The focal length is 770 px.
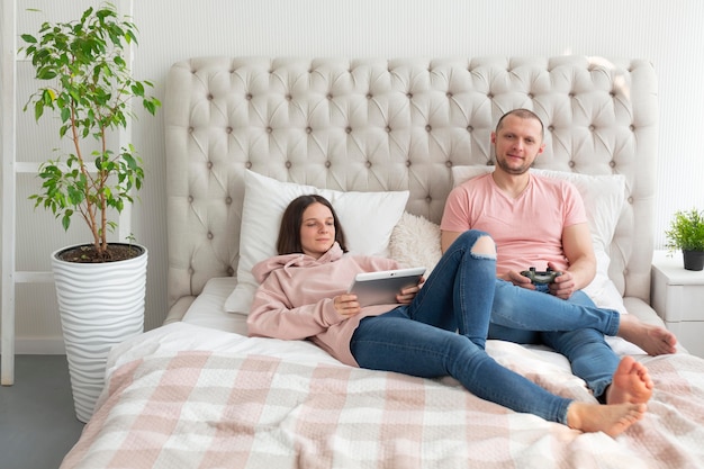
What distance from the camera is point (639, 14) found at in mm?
2855

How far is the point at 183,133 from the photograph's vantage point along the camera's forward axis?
9.07 ft

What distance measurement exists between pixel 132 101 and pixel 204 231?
0.60 metres

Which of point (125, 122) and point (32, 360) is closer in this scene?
point (125, 122)

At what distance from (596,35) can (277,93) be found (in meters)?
1.21

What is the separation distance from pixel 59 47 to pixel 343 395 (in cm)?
148

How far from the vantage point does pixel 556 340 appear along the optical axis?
2205 mm

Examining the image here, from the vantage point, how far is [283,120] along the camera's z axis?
9.08ft

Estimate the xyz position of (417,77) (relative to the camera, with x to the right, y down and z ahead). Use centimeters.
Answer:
(24, -57, 277)

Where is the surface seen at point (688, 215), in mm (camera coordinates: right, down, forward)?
(1221, -69, 2785)

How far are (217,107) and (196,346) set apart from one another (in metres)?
1.04

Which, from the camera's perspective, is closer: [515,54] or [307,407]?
[307,407]

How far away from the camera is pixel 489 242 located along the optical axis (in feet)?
6.88

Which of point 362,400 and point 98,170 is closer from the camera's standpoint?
point 362,400

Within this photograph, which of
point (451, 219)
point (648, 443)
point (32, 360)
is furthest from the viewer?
point (32, 360)

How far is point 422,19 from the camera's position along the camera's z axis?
288 centimetres

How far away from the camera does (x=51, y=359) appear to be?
10.1ft

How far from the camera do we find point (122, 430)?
161cm

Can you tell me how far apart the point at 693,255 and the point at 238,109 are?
65.5 inches

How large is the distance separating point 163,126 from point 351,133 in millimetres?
744

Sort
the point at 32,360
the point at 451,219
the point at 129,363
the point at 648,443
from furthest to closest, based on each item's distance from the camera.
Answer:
the point at 32,360, the point at 451,219, the point at 129,363, the point at 648,443

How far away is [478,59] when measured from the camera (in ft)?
9.16

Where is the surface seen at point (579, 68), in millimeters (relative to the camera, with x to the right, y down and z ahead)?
(817, -597, 2756)
